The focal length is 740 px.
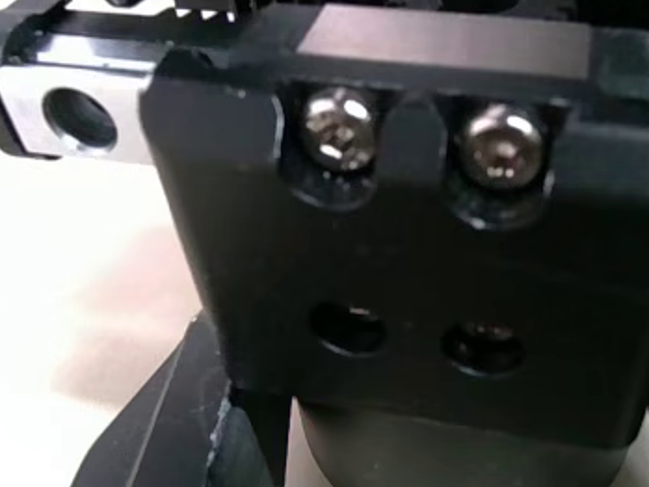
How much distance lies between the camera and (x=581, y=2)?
6.7 cm

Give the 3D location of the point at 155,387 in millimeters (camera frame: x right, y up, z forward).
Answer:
(-16, -14, 73)

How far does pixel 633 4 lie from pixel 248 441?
0.055 meters

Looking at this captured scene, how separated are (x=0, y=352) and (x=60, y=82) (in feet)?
0.216

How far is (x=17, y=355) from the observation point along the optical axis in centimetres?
11.3

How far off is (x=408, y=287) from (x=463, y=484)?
31mm

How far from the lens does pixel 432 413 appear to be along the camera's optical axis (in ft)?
0.196

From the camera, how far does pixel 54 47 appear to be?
6.3cm

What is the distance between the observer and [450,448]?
0.230 ft

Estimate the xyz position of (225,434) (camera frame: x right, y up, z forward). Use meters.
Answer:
(-0.009, -0.017, 0.066)

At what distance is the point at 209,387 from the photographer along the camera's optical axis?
71 millimetres

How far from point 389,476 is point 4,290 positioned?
3.00 inches

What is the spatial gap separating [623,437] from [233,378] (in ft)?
0.105

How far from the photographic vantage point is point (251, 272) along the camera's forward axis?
56 millimetres

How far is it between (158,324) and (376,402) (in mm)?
62

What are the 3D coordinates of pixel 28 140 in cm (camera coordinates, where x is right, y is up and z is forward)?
(-2.6, 0.9, 6.7)

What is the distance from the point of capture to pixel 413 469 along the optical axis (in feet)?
0.241

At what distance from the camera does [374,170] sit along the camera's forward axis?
5.1 cm
